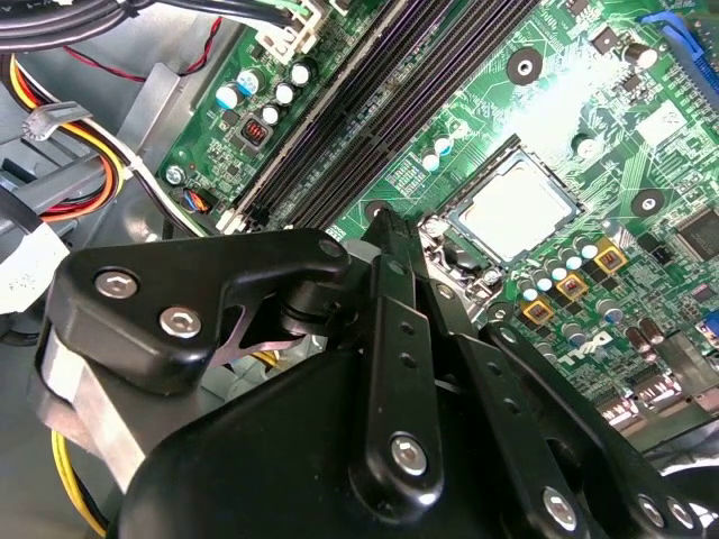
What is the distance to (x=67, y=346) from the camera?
0.238ft

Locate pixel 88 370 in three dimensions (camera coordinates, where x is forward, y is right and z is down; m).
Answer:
(0.072, -0.044, 0.017)

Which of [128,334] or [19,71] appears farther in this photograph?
[19,71]

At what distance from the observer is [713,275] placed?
0.190 meters

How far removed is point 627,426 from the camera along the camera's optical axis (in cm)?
22.8

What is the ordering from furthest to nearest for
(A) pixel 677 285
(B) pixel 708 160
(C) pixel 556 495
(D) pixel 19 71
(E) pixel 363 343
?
(A) pixel 677 285 > (B) pixel 708 160 > (D) pixel 19 71 > (E) pixel 363 343 > (C) pixel 556 495

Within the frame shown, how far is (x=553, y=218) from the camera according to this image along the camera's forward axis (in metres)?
0.176

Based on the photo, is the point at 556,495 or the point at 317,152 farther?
the point at 317,152

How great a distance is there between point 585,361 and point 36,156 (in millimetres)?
271

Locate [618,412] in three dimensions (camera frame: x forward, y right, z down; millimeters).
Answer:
(228, 135, 75)

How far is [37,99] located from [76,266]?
0.108m

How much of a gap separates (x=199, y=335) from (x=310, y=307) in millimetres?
40

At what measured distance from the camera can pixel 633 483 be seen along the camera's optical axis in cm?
8.4

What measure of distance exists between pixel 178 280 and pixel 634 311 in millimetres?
201

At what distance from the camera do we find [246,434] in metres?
0.063

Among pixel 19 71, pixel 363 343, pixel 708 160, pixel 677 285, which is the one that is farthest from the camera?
pixel 677 285

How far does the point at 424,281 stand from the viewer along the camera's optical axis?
0.416ft

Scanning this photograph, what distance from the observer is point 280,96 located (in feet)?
0.500

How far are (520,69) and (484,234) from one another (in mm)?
62

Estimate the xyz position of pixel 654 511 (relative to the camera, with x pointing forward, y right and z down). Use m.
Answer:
(0.079, 0.053, 0.044)

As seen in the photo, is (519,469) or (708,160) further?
(708,160)

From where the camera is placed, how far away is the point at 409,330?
9.5 centimetres
